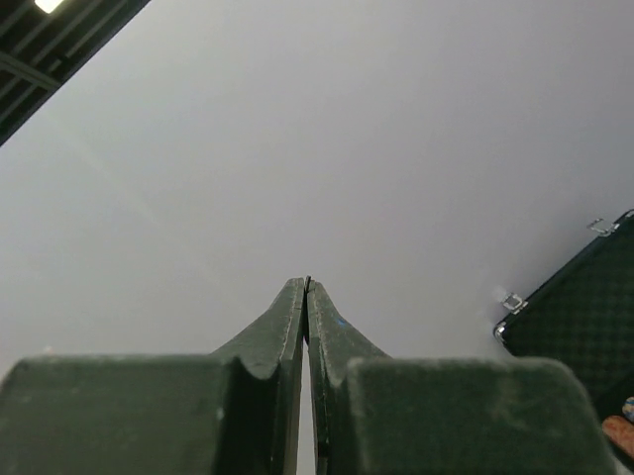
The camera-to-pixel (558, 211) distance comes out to 638 millimeters.
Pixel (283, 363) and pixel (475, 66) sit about 661 millimeters from each other.
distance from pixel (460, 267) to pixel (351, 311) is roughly 193 millimeters
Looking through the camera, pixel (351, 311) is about 630 millimeters away.
